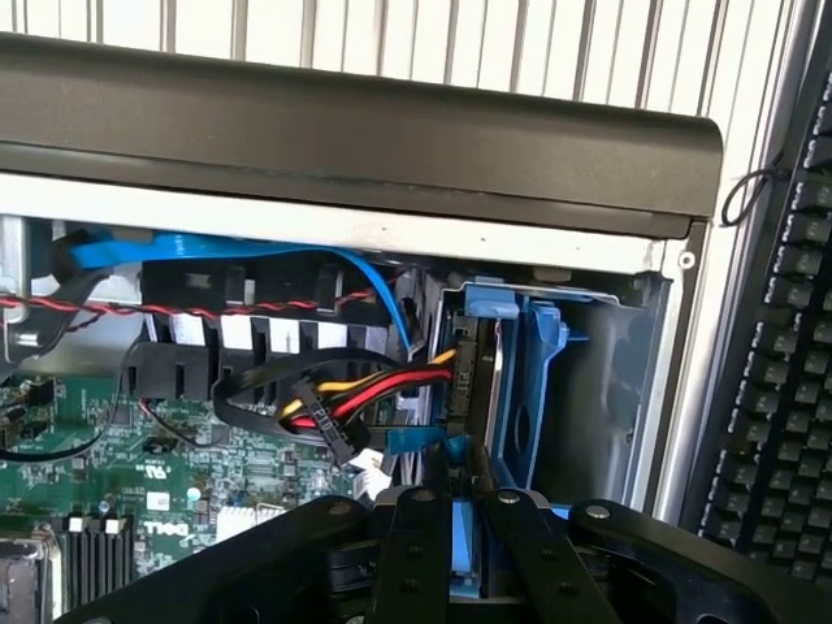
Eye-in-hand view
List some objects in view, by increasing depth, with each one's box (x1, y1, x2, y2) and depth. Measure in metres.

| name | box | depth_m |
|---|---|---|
| blue SATA cable | [73, 233, 411, 351] | 0.151 |
| green circuit board | [0, 378, 352, 576] | 0.315 |
| black keyboard | [682, 35, 832, 588] | 0.327 |

